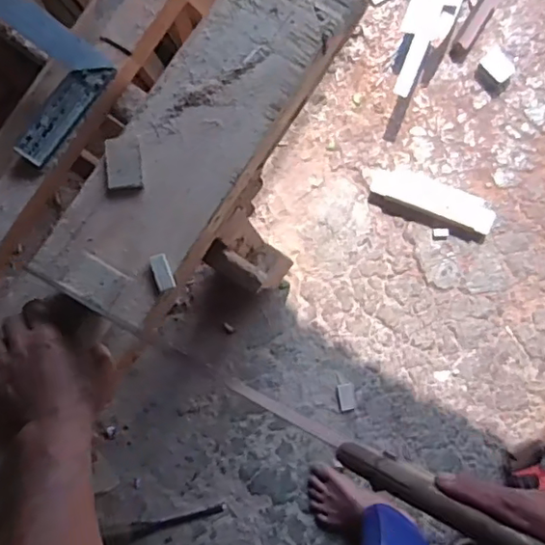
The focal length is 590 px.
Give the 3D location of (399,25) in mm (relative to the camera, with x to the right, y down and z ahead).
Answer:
(302, -583, 1377)

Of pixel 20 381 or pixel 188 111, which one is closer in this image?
pixel 20 381

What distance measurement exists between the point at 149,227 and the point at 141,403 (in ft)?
2.417

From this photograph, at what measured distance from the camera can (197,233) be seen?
25.11 inches

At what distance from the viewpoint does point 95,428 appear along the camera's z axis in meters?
1.266

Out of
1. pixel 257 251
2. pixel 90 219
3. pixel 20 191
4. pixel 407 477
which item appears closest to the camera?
pixel 407 477

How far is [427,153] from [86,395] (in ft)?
3.377

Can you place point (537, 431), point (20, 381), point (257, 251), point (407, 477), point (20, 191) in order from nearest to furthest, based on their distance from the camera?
1. point (407, 477)
2. point (20, 381)
3. point (20, 191)
4. point (257, 251)
5. point (537, 431)

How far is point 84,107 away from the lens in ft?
2.429

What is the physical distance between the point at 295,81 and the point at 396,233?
2.378ft

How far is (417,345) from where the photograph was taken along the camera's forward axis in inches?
50.41

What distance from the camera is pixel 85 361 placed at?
1.840 ft

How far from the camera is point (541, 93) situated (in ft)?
4.406

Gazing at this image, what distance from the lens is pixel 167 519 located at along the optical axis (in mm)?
1253

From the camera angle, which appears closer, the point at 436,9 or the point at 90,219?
the point at 90,219

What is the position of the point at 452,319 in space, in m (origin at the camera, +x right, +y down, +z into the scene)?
(0.401, 0.105, 1.282)

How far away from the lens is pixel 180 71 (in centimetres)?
66.1

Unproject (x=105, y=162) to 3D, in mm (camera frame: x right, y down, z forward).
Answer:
(-178, -118, 649)

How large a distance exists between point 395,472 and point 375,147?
1057mm

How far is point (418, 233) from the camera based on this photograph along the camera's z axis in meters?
1.314

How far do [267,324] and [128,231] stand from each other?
69.1 centimetres

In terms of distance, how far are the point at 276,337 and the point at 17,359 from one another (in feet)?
2.591

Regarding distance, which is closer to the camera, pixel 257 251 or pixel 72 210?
pixel 72 210
